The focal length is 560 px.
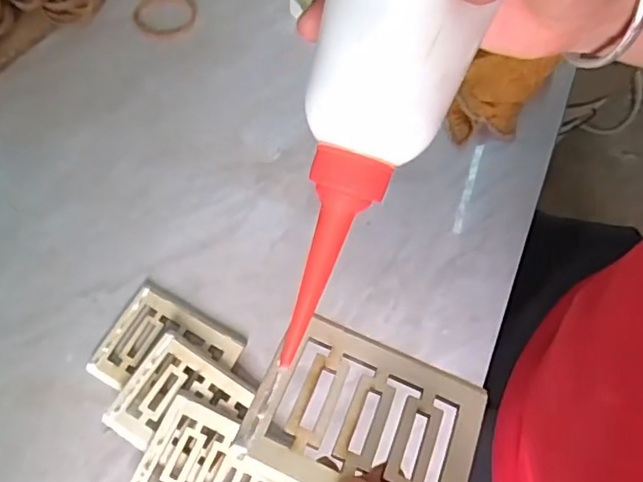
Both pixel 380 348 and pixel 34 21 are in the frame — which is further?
pixel 34 21

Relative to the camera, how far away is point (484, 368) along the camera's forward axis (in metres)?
0.370

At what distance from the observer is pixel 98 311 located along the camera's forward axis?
1.214 ft

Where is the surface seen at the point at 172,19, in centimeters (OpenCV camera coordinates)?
(-12.7, -18.8, 46.7)

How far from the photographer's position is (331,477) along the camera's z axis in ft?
0.649

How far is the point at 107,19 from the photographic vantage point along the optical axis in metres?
0.469

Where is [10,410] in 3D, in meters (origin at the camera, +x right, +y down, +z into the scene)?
(-0.195, 0.107, 0.344)

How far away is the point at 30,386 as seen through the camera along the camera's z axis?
0.350m

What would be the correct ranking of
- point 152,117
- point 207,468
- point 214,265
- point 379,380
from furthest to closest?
1. point 152,117
2. point 214,265
3. point 207,468
4. point 379,380

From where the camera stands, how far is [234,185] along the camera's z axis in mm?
411

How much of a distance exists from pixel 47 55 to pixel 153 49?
0.292ft

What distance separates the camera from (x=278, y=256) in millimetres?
389

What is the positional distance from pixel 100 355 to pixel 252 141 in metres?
0.188

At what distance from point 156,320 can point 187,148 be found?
0.441 ft

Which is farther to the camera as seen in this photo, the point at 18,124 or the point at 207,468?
the point at 18,124

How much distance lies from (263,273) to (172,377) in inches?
3.53

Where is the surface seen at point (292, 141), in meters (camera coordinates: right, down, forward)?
(-0.022, -0.076, 0.427)

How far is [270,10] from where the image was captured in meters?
0.476

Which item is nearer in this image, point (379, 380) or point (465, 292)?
point (379, 380)

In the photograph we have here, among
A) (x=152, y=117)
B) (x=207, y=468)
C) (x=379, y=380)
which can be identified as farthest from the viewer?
(x=152, y=117)

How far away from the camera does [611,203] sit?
1.178 meters

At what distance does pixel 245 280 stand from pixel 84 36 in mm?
261

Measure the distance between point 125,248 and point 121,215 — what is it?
0.086 feet
